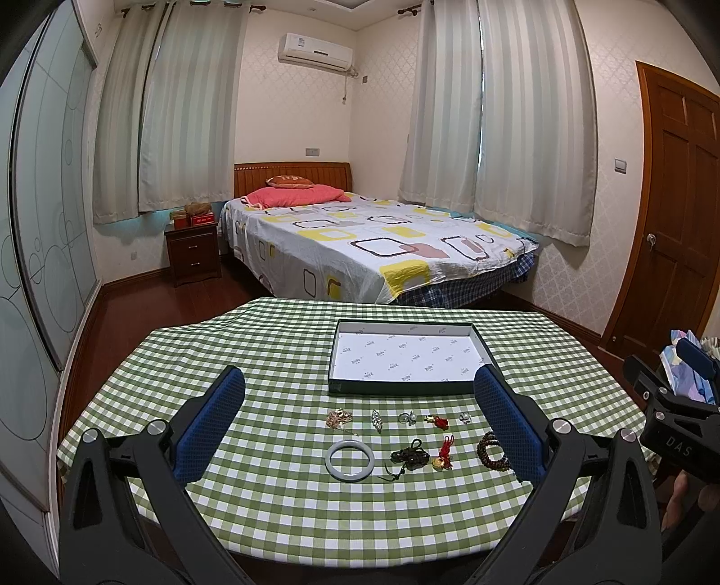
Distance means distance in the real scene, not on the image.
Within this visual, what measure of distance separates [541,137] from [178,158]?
2.805 meters

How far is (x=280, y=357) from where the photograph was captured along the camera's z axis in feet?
1.822

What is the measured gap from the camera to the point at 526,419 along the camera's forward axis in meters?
0.071

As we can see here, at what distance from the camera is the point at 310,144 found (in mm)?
2698

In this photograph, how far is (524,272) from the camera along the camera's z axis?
156.6 cm

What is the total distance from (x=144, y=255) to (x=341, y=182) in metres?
2.258

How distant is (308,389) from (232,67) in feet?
8.972

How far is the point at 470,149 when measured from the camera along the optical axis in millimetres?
1800

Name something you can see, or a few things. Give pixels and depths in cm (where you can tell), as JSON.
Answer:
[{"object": "bed", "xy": [374, 242], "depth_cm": 115.4}, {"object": "shallow dark box", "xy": [482, 344], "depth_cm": 57.6}, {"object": "red-and-gold tassel charm", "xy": [444, 454], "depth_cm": 34.2}, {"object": "nightstand", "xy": [194, 252], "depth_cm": 197.1}, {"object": "pale jade bangle", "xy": [350, 460]}, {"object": "dark cord charm", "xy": [410, 457]}]

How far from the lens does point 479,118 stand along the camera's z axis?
5.540 ft

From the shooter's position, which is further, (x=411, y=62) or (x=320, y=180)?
(x=320, y=180)

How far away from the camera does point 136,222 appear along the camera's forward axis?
1793 millimetres

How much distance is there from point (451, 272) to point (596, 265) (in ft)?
4.073

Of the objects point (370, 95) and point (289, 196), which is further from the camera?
point (370, 95)

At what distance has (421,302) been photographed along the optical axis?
976 mm

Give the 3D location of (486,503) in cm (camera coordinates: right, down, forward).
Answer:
(17.1, 28.8, 26.4)

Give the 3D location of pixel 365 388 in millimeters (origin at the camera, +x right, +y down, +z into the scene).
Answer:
(9, 170, 463)

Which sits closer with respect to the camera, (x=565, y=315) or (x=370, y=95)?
(x=565, y=315)
